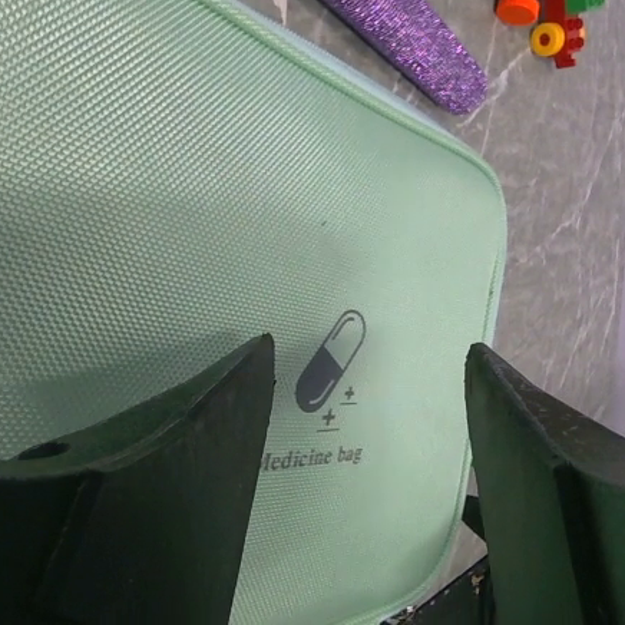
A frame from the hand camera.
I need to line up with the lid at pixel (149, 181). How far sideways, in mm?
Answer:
58 mm left
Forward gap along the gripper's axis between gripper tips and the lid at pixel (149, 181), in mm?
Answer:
About 32 mm
